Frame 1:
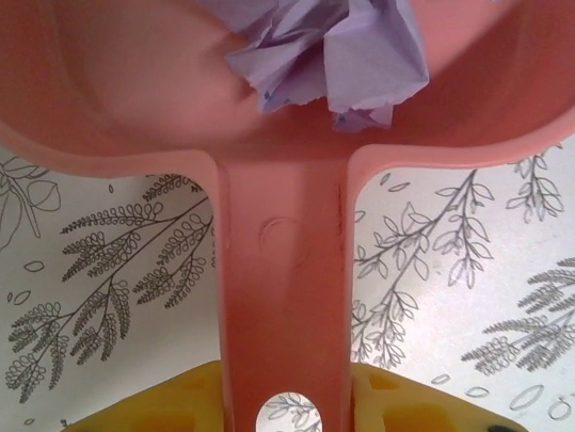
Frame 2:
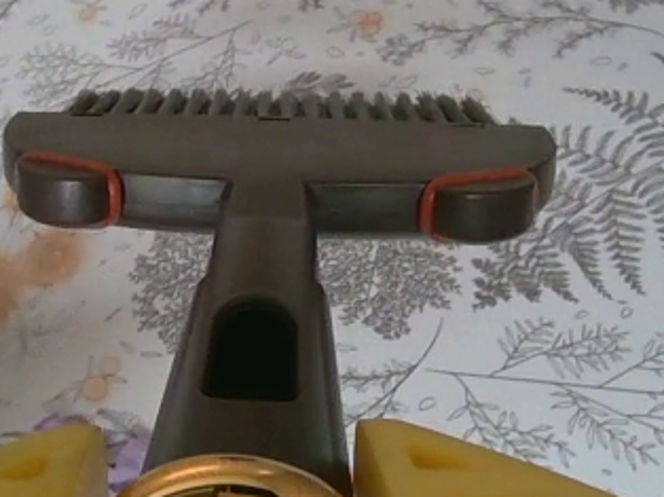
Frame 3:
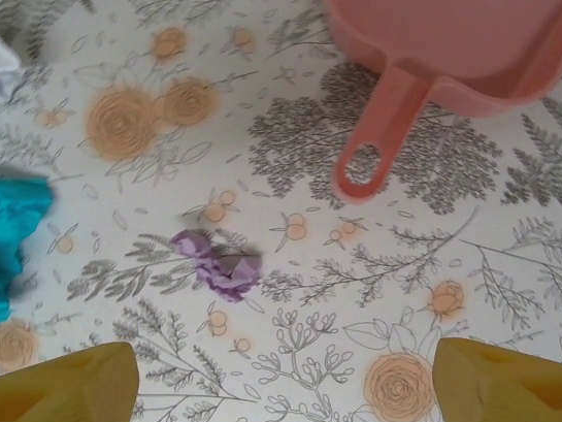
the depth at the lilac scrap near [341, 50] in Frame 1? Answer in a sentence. It's about 8.2 centimeters away.
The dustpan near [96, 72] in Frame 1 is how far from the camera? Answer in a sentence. The depth is 10.7 centimeters.
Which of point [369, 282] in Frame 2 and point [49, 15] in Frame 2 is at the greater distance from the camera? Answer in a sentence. Point [49, 15] in Frame 2 is more distant.
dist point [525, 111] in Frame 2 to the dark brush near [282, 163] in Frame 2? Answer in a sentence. The distance is about 22.5 centimeters.
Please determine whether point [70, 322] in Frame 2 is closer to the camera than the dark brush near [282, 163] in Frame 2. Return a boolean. false
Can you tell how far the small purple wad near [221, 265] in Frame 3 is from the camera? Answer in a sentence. That's 21.9 centimeters.
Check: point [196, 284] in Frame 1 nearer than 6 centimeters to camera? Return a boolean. false
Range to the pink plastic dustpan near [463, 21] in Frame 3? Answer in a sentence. Its depth is about 23.7 centimeters.
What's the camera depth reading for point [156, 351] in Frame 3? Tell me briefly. About 22.7 centimeters from the camera.
